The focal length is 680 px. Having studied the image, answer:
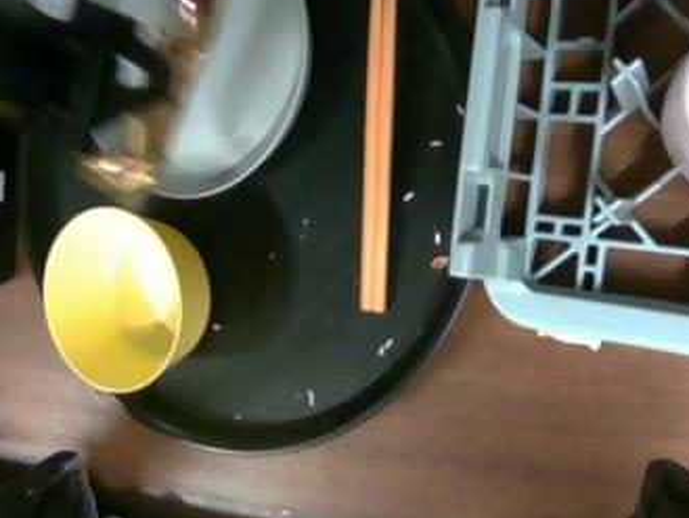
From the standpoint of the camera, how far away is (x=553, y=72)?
33.9cm

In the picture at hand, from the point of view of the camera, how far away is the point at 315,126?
419mm

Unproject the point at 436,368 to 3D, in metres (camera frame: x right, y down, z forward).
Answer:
(0.054, 0.063, 0.397)

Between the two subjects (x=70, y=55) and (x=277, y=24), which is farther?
(x=277, y=24)

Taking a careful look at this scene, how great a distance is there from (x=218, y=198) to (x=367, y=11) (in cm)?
15.5

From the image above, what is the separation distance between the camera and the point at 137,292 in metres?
0.486

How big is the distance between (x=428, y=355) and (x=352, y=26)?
0.650 ft

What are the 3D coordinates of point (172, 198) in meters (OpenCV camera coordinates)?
(-0.119, -0.042, 0.473)

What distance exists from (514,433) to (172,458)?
9.77 inches

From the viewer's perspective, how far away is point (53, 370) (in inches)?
21.21

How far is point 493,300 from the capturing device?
34.8 cm

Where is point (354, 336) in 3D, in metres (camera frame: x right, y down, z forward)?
(0.007, 0.047, 0.417)

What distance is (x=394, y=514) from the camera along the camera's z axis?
416 millimetres

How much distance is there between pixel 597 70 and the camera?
335 mm

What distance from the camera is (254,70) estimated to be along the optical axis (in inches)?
17.03

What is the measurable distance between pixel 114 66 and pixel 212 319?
200 mm

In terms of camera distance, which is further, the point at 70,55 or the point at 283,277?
the point at 283,277

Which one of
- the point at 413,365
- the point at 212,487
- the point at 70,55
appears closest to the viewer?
the point at 70,55

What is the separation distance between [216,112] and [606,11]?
246mm

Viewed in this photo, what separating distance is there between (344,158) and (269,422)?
7.01 inches

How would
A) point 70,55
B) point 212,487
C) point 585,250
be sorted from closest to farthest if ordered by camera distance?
point 70,55, point 585,250, point 212,487

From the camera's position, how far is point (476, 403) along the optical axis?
38.8 centimetres

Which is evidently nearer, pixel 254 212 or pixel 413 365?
pixel 413 365
